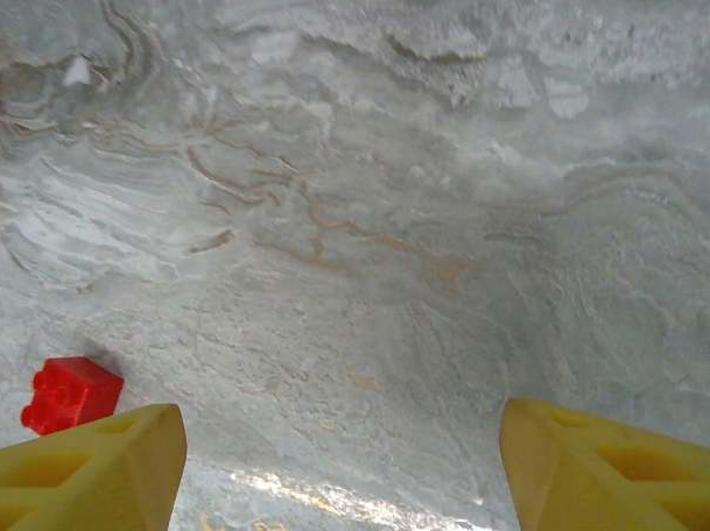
1. what's the side-to-side gap from the fingers to the red lego at (76, 391)
Answer in a sentence.
To line the gripper up with the red lego at (76, 391), it needs to move 4.5 in to the left.
2. What depth would a depth sensor at the camera report for the red lego at (76, 391)? Answer in a sentence.
Along the camera's viewing axis, the red lego at (76, 391) is 7.6 in out.
